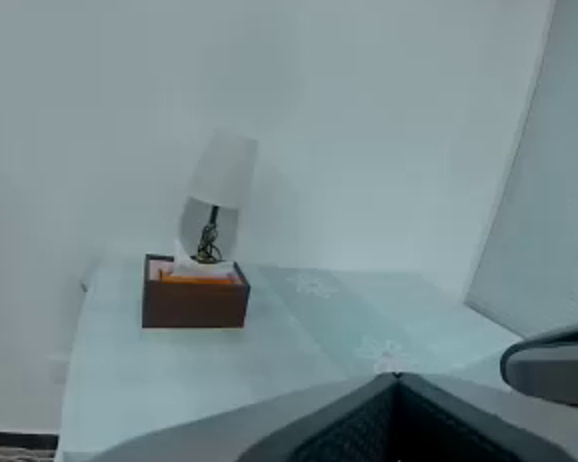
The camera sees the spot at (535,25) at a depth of 0.851 m.
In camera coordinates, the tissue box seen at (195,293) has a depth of 0.583 m.
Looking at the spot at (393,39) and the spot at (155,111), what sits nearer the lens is the spot at (155,111).
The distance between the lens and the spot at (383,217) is 1.122 m.
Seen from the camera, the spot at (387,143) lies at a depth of 1.038 m.
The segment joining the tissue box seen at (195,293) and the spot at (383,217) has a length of 0.774 m.
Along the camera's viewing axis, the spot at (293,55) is 0.839 m out.
